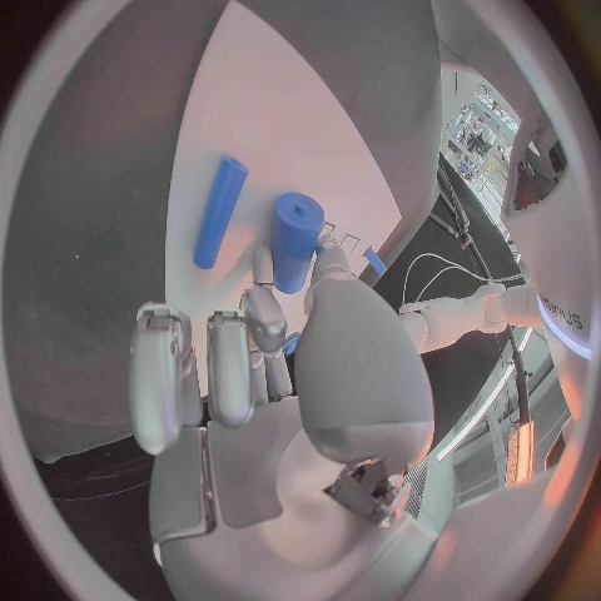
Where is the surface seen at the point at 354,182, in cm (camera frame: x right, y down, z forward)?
(5.9, -9.2, 14.3)

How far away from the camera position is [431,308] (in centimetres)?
35.8

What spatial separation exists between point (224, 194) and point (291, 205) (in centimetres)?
4.3

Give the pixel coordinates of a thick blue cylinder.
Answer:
(296, 242)

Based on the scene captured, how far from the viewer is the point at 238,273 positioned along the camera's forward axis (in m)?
0.135

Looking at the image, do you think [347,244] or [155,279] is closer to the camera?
[155,279]

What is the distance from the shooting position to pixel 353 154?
118 millimetres

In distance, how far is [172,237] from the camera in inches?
3.08

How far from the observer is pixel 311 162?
0.102m

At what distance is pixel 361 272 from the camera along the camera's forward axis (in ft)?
1.210

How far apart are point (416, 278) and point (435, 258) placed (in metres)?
0.113

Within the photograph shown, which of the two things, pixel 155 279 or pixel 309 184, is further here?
pixel 309 184

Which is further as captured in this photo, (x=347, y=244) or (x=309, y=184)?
(x=347, y=244)

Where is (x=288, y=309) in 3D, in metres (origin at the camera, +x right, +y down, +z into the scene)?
(-0.009, 0.012, 0.255)

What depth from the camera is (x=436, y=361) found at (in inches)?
28.45

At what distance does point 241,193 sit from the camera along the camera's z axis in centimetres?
8.9

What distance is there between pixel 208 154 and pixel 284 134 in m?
0.044

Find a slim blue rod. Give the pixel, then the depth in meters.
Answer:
[219, 210], 0.081 meters

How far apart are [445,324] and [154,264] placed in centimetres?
54.0
